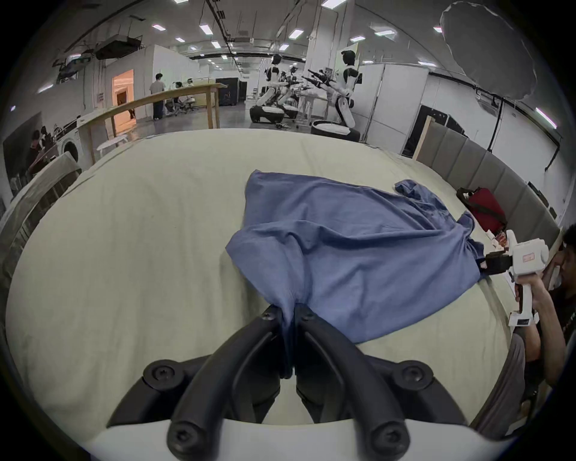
If I'm looking through this camera, how far away is the point at (204, 120)? No need to be exact.
3597 mm.
distance camera the point at (144, 242)
No need to be exact.
It's about 191 mm away.
How far would I have to move to get from the point at (144, 242) to the point at (219, 230) in a straight line? No need to be exact.
Straight line: 120 mm.
Not the pixel distance, the real one: how far is the point at (204, 120) from the point at (351, 163)? No need to be exact.
4801 mm
Which is further off, the point at (267, 255) or the point at (380, 116)?
The point at (380, 116).
So how far away from us is the point at (351, 163) in this picture? No need to be exact.
Estimated at 533 mm.
So how far away from us is the point at (142, 210) in this picture? No need to be exact.
Maybe 235 mm.
Depth to the point at (219, 230), please. No need to be exact.
229 mm from the camera.
